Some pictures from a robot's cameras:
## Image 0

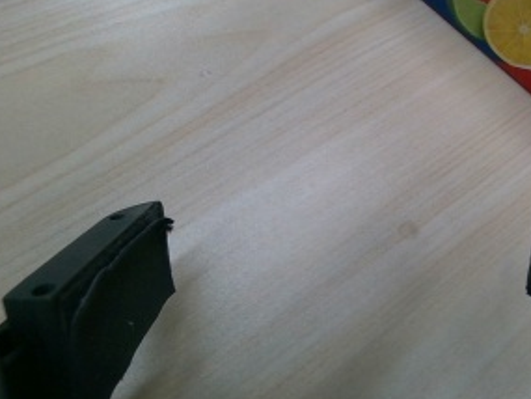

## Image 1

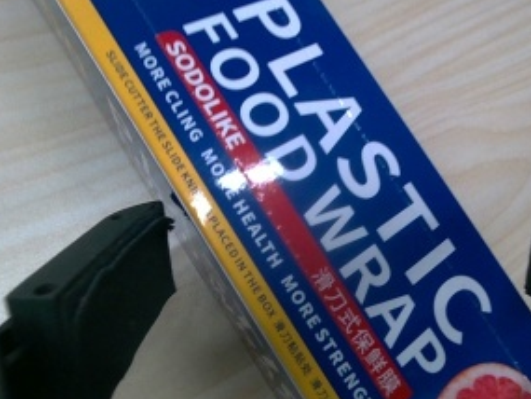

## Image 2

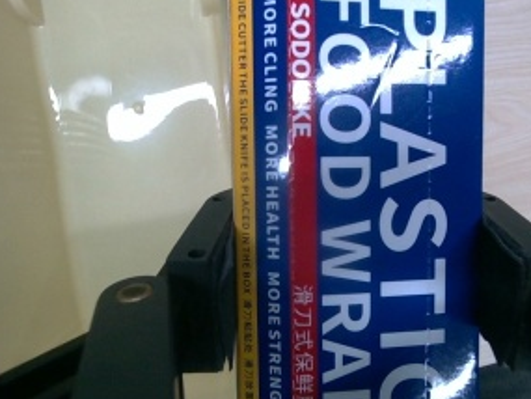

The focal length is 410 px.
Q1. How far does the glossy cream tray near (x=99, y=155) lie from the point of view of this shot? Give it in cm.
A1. around 34.6 centimetres

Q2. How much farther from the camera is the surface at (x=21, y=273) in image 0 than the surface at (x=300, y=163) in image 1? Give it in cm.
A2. 3.0 centimetres

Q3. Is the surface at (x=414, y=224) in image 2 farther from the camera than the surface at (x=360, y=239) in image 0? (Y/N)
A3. N

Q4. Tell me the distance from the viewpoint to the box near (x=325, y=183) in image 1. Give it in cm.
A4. around 8.4 centimetres

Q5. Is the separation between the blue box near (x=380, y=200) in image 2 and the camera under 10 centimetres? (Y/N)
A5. Y

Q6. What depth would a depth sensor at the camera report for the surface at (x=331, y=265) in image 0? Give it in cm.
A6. around 11.6 centimetres

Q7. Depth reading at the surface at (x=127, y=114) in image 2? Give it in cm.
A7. around 34.5 centimetres

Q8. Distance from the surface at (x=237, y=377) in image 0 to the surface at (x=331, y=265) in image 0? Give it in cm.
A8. around 3.8 centimetres

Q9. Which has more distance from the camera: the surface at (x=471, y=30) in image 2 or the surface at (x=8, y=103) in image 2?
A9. the surface at (x=8, y=103) in image 2

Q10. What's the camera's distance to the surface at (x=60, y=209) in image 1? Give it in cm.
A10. around 12.3 centimetres

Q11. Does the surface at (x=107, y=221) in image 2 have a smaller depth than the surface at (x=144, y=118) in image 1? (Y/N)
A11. N

